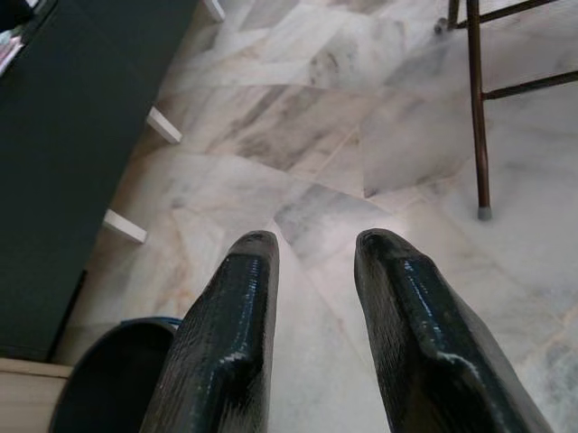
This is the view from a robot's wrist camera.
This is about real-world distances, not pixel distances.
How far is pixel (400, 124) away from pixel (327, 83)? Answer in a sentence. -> The distance of pixel (400, 124) from pixel (327, 83) is about 0.315 m.
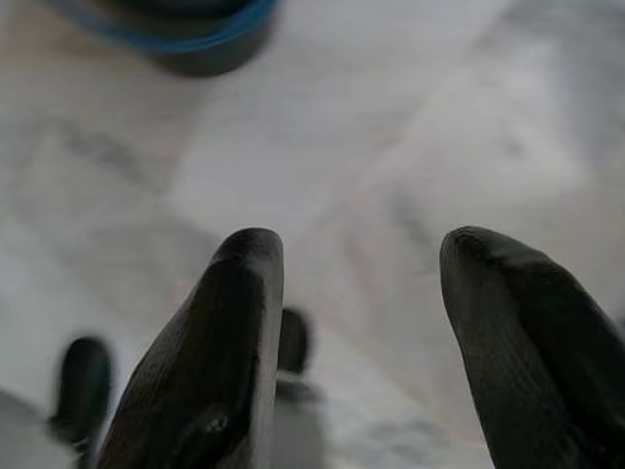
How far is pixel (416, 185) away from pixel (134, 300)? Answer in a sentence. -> The distance of pixel (416, 185) from pixel (134, 300) is about 0.399 m.
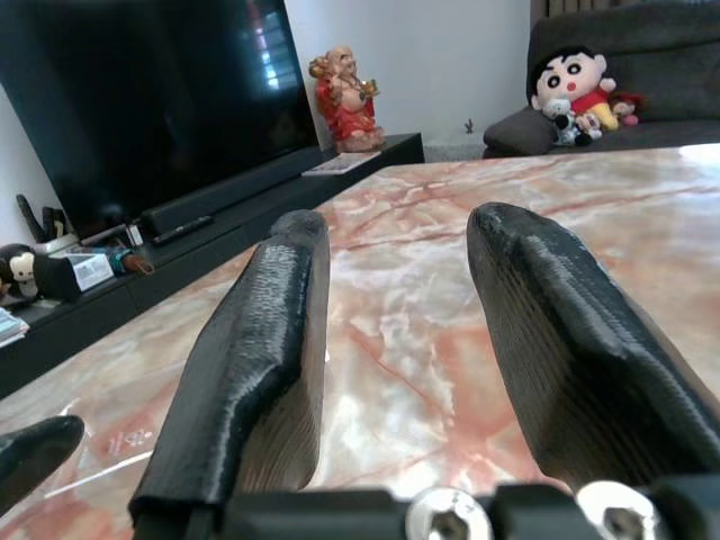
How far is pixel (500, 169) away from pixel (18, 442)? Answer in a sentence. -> The distance of pixel (500, 169) from pixel (18, 442) is about 0.663 m.
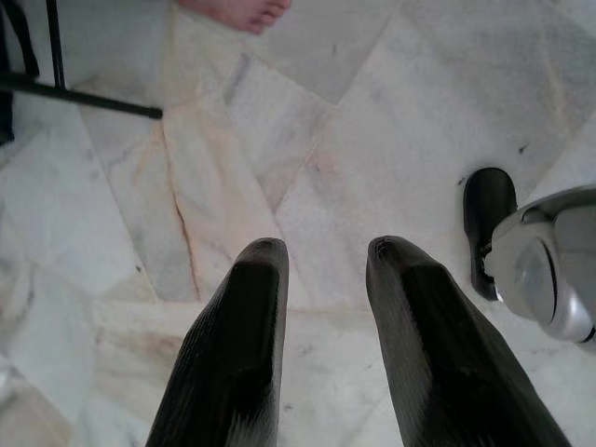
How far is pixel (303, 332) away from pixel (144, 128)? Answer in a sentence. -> The distance of pixel (303, 332) from pixel (144, 128) is about 0.525 m.
